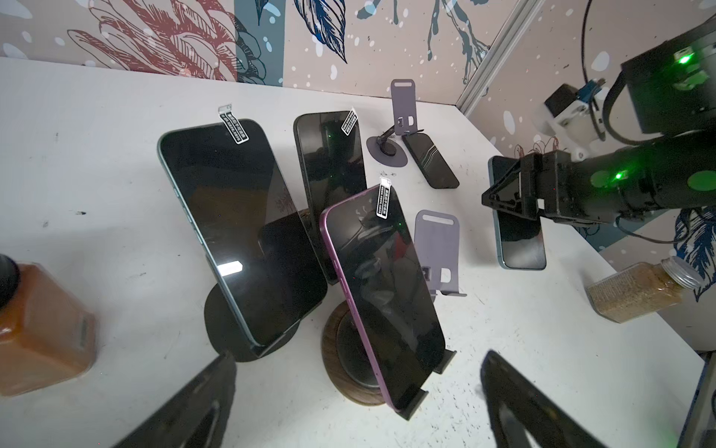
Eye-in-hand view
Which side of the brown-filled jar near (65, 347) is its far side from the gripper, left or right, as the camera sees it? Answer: left
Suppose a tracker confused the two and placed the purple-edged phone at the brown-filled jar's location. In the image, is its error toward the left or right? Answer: left
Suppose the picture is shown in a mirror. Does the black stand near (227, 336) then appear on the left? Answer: no
